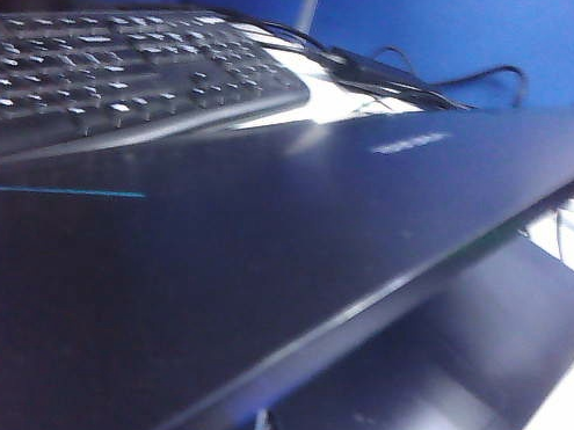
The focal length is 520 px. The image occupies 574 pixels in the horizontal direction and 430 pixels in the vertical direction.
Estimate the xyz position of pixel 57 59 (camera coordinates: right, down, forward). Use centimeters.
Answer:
(-15.6, -10.6, 35.9)

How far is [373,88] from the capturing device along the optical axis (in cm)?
56.2

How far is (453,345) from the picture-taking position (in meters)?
0.260

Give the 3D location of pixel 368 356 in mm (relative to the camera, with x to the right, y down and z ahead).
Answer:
(37, 64, 239)

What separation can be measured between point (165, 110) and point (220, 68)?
3.96 inches

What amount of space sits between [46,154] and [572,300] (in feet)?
1.055

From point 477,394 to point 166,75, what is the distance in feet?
0.998

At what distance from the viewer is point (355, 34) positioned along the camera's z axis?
0.810 m

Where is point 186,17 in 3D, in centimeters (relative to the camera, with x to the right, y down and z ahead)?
(-9.6, -18.7, 49.7)

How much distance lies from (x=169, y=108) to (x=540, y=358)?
278 mm

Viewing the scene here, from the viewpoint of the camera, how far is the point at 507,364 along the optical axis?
0.261 meters

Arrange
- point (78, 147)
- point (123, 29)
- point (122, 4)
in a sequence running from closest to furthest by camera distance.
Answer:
point (78, 147) → point (123, 29) → point (122, 4)

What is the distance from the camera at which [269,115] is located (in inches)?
17.71

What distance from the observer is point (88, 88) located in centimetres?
34.9

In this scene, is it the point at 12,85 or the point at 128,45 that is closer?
the point at 12,85

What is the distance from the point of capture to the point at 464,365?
0.251 meters

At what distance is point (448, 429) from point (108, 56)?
333 millimetres

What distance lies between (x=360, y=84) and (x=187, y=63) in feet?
0.663

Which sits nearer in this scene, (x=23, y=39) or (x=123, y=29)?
(x=23, y=39)

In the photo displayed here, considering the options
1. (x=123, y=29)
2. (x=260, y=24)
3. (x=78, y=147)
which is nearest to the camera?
(x=78, y=147)

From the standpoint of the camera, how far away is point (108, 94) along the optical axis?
0.353 meters

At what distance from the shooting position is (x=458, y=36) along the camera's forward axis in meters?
0.704

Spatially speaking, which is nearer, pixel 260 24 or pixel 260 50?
pixel 260 50
